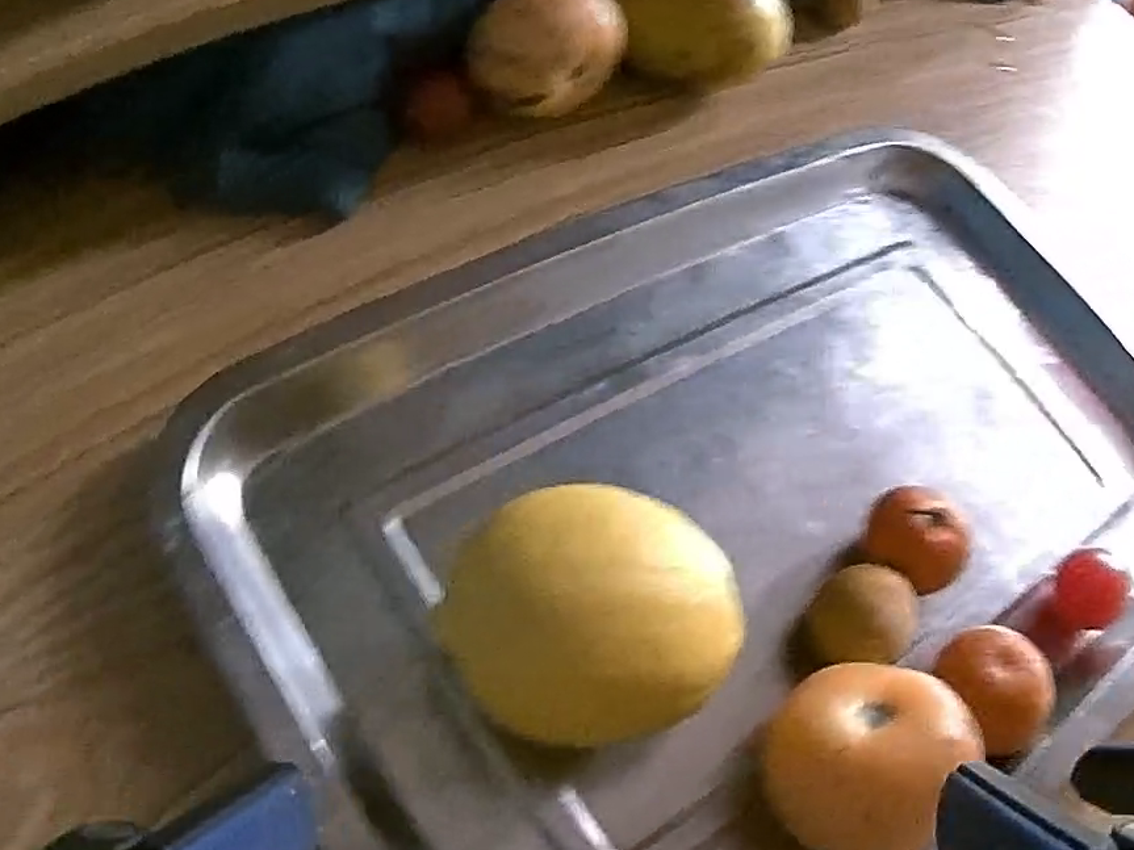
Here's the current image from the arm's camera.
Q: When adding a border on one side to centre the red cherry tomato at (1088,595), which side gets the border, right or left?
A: right
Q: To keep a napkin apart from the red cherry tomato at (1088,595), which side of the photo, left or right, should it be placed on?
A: left
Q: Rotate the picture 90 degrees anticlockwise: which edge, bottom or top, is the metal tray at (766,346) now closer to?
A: top
